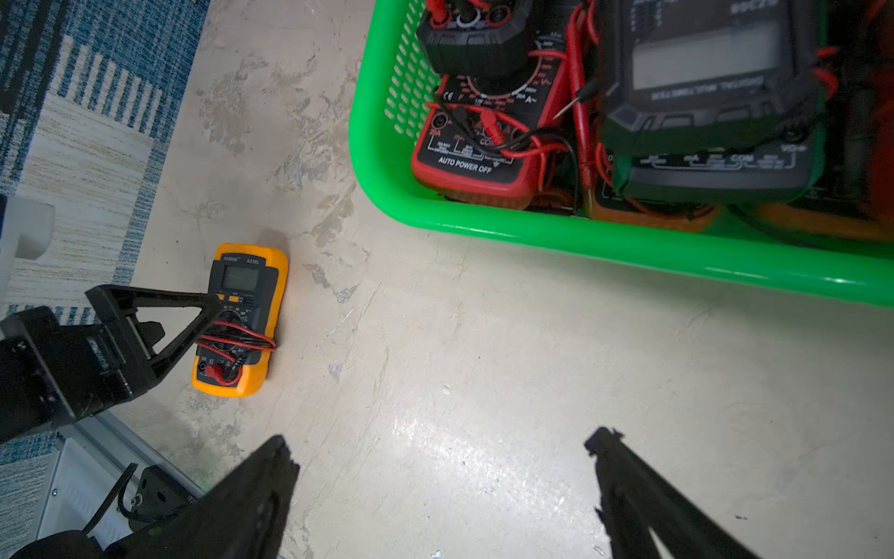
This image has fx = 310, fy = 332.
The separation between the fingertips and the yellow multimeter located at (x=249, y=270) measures 306 millimetres.
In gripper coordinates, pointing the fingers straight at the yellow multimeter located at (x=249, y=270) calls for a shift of 199 millimetres left and 51 millimetres down.
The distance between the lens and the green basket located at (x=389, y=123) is 223 millimetres.
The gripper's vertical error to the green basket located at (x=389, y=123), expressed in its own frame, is 79 millimetres up.
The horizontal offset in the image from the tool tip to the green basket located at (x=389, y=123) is 39 millimetres left.
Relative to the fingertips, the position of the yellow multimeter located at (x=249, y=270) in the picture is higher.
